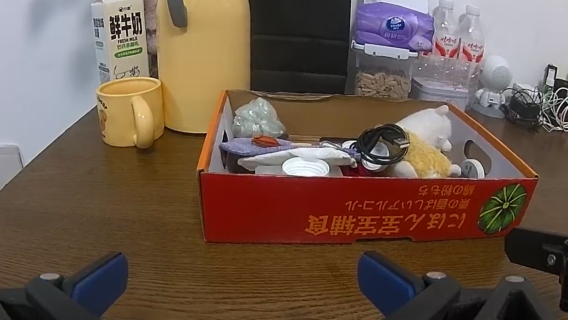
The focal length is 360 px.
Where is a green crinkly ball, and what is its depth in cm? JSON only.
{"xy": [257, 118], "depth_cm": 44.1}
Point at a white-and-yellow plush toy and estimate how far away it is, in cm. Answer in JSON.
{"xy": [422, 146], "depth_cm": 32.0}
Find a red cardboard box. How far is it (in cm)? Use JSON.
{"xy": [361, 212], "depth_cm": 28.6}
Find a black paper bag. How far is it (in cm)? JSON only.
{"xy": [299, 6], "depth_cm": 56.3}
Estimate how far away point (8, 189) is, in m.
0.39
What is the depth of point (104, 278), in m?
0.12
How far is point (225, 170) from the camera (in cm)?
37.0
